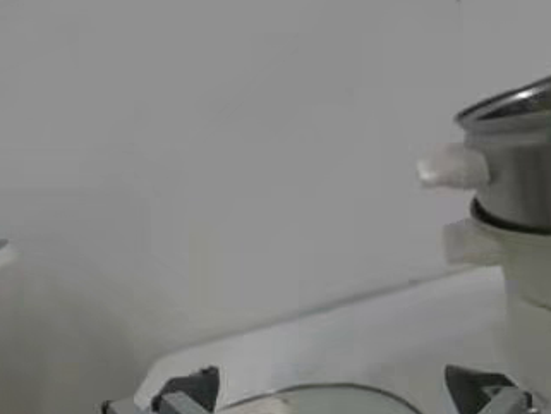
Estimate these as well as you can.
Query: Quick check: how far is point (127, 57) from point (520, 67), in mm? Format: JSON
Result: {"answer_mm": 471}
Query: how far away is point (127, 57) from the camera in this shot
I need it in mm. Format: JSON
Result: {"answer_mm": 698}
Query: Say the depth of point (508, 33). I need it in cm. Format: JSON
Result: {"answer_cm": 66.3}
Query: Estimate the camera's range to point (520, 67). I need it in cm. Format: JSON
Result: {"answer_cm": 66.9}
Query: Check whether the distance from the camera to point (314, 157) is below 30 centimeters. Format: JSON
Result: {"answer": false}
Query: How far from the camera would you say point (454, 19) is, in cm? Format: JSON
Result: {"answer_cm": 66.5}
